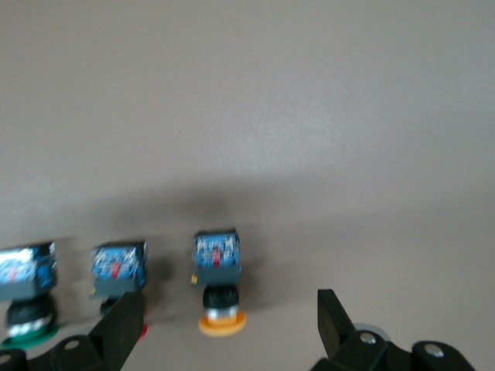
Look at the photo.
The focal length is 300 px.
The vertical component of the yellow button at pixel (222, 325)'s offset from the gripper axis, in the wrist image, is 0.058 metres down.
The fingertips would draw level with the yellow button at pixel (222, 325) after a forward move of 0.065 metres.
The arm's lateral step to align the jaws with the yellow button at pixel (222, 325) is 0.010 metres to the left.
